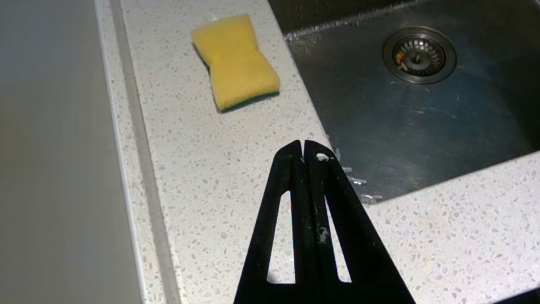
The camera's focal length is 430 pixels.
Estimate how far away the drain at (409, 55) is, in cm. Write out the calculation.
Real size ~ 11.6 cm
Endpoints: (382, 55), (455, 55)
Size in pixels = 455 - 382 = 73 px
Depth = focal length * real size / size in pixels = 430 * 11.6 / 73 = 68.3 cm
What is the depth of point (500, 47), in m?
0.681
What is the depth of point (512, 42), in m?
0.682
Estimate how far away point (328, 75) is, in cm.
70.0
